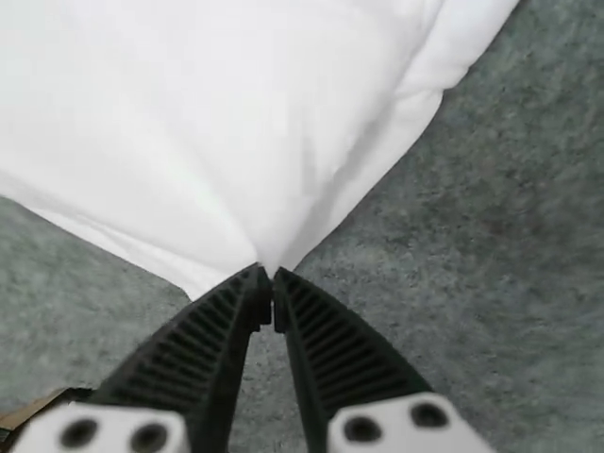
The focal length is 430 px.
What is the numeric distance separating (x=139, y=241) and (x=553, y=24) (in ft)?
0.431

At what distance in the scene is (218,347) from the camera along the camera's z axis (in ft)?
0.313

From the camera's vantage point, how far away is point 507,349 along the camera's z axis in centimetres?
15.9

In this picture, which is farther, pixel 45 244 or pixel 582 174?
pixel 45 244

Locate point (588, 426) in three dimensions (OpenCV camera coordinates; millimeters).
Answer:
(121, 85, 176)

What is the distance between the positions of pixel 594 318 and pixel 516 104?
0.086 metres

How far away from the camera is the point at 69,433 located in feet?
0.230

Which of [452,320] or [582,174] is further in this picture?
[452,320]

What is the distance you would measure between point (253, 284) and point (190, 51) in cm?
6.4

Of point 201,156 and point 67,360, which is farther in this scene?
point 67,360

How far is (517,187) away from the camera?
0.126 meters

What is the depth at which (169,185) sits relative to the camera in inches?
5.10

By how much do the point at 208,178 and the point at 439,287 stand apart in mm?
85

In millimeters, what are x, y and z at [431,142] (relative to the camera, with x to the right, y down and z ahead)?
(38, -22, 121)

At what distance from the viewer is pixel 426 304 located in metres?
0.150

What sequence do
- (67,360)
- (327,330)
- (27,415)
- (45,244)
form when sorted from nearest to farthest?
(327,330)
(45,244)
(67,360)
(27,415)

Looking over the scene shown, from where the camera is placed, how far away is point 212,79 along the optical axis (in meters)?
0.114

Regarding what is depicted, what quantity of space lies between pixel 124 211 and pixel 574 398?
7.19 inches

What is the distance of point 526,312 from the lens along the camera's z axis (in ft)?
0.490

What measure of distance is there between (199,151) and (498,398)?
15.0 cm

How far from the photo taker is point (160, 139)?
0.407ft

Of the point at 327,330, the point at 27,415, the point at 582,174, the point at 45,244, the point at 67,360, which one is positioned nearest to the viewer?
the point at 327,330

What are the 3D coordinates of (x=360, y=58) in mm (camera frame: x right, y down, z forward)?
(16, -40, 105)
